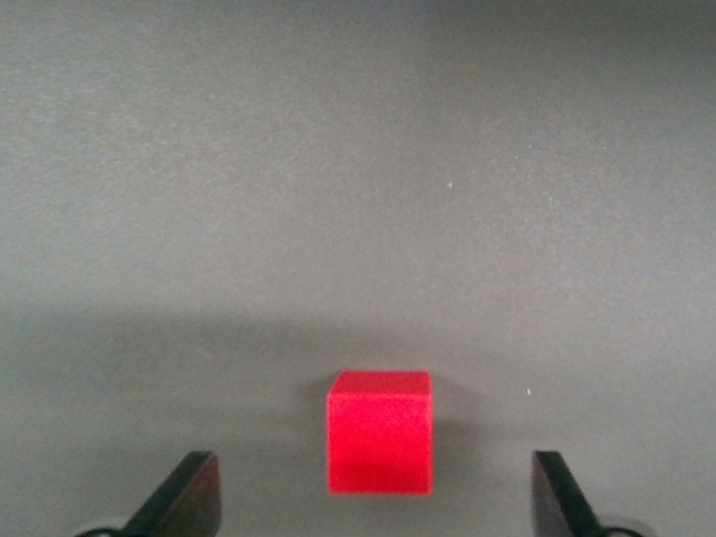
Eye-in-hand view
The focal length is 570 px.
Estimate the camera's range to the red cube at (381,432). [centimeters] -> Around 19 cm.
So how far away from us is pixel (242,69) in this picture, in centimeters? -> Its depth is about 23 cm.
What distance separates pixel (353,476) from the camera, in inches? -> Roughly 8 in from the viewpoint.
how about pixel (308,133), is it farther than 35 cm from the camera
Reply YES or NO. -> NO
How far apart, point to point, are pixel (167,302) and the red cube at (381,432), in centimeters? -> Around 10 cm.
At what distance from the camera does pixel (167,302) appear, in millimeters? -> Maybe 232 mm.
